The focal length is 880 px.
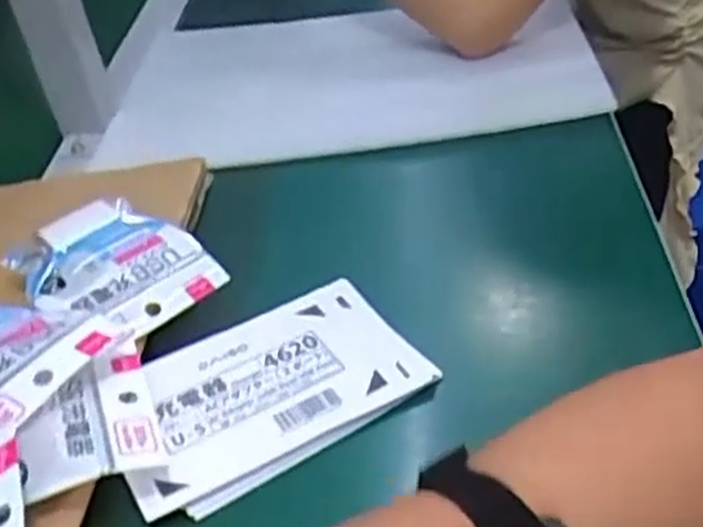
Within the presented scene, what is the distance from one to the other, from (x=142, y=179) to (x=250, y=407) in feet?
0.885

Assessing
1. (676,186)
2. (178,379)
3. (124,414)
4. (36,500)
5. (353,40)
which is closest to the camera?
(36,500)

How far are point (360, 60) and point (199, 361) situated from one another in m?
0.355

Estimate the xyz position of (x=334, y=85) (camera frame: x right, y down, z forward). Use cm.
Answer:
(-1.5, -15.4, 76.3)

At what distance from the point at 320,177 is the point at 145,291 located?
0.624ft

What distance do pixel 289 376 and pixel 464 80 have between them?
1.132ft

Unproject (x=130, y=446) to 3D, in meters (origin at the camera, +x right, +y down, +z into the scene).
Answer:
(-0.105, 0.087, 0.424)

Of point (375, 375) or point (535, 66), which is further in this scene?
point (535, 66)

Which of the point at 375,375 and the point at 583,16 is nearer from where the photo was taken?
the point at 375,375

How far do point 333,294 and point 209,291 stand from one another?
0.241 feet

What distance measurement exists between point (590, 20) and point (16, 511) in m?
0.720

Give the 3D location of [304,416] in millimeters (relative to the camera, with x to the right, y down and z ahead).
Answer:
(-24, 80, 459)

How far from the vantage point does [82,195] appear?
2.194 ft

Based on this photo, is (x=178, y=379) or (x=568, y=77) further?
(x=568, y=77)

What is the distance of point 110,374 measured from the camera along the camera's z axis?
0.467 m

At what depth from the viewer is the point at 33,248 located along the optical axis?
56.4cm

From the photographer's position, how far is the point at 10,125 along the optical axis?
1.026 meters

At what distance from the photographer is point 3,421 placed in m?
0.421

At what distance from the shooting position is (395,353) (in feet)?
1.591

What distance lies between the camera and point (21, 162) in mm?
1081

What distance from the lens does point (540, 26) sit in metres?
0.740

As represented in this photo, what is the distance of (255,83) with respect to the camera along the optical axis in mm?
784

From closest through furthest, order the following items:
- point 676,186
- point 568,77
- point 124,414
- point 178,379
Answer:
point 124,414 < point 178,379 < point 568,77 < point 676,186
